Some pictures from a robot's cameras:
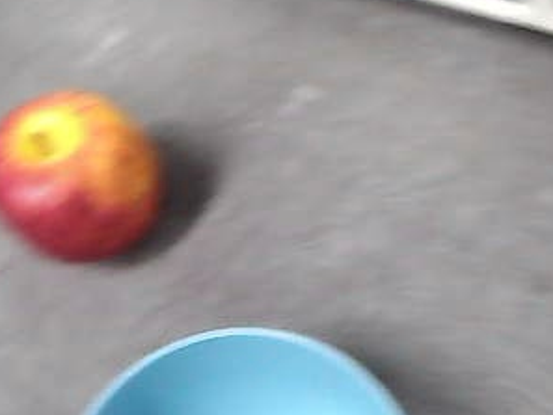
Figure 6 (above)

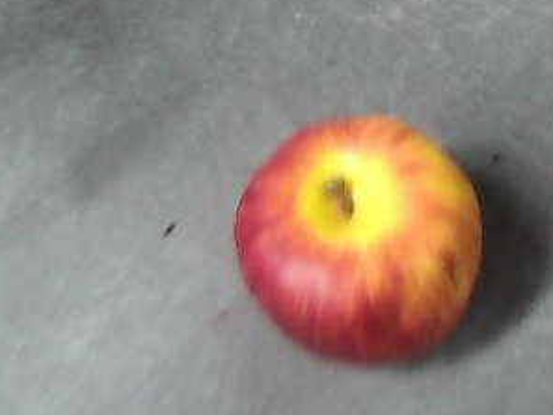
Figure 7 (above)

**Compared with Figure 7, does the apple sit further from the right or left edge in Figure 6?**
right

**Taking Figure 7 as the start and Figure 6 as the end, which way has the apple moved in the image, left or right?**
left

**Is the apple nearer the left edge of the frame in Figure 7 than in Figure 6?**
no

